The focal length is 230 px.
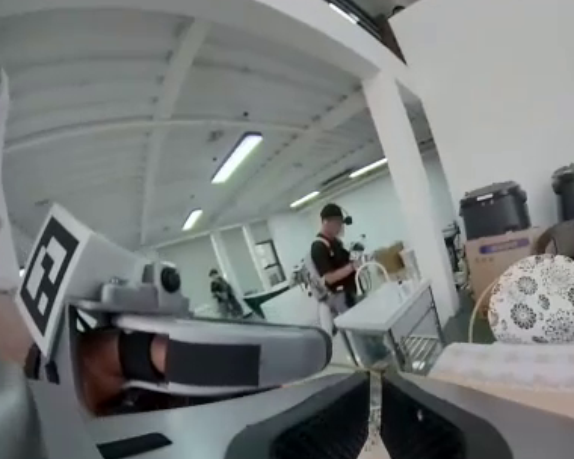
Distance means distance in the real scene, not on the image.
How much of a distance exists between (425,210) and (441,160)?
37.65 inches

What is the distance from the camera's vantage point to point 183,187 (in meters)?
3.575

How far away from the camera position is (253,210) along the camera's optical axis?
5376mm

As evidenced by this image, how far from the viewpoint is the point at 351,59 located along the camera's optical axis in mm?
1518

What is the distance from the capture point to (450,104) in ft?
6.193

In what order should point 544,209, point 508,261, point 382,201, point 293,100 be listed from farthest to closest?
1. point 382,201
2. point 293,100
3. point 544,209
4. point 508,261

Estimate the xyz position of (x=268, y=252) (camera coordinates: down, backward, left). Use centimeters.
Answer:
(53.7, -550.5, 44.9)

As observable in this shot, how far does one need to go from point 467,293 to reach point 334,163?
140.08 inches

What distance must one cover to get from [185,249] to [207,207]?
1.198m

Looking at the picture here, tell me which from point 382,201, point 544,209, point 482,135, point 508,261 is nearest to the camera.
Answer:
point 508,261

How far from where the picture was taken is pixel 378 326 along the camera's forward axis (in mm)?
1112

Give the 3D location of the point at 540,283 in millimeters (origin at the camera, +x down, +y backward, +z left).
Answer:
(160, -436, -823)

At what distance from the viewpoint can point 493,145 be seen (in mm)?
1598

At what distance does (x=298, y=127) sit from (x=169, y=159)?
1.556 metres

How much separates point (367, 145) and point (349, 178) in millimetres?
1195

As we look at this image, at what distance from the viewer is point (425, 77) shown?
205.9 centimetres

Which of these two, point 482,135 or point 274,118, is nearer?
point 482,135

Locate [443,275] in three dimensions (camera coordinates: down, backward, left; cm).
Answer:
(36.0, -152.3, -124.6)

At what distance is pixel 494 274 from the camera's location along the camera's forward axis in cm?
117.2

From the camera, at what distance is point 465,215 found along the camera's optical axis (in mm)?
1489

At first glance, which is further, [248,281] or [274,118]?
[248,281]

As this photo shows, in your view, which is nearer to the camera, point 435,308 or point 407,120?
point 435,308

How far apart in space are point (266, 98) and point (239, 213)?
11.049 feet
